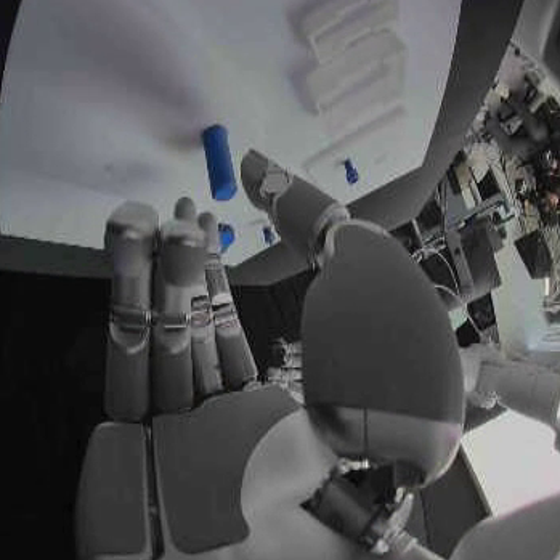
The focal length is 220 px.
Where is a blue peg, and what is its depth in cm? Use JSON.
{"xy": [219, 161], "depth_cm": 13.1}
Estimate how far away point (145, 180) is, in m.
0.159
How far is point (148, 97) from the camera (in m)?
0.101
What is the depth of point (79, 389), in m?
0.234
